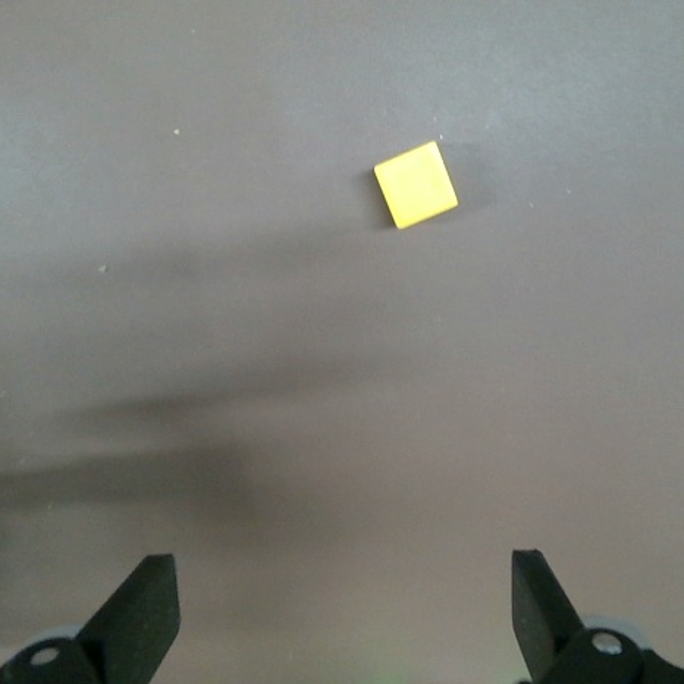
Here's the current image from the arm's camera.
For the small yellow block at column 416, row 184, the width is 5.0 cm.
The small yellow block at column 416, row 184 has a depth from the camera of 42.1 cm.
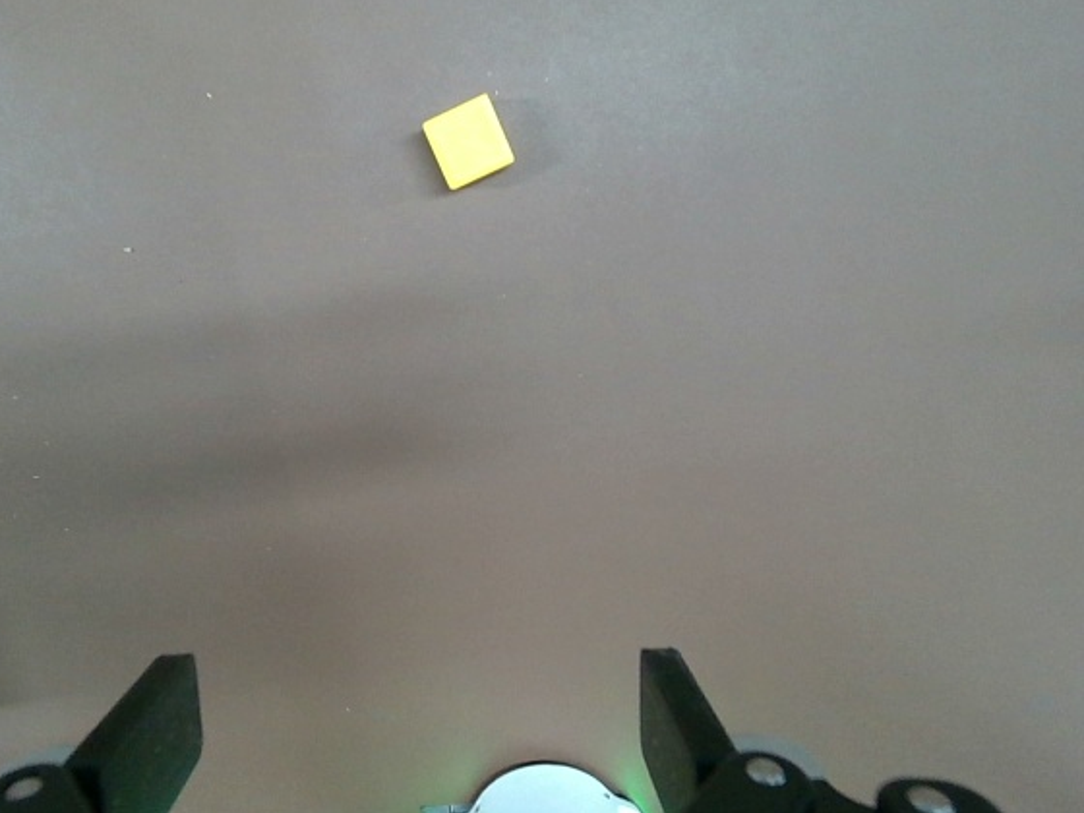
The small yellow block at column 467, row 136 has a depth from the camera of 51.7 cm.
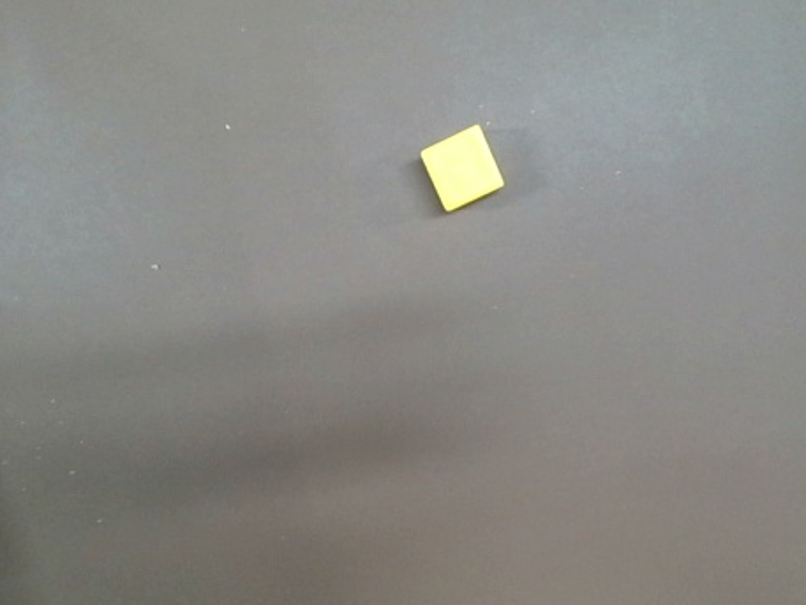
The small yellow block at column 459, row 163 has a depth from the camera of 52.2 cm.
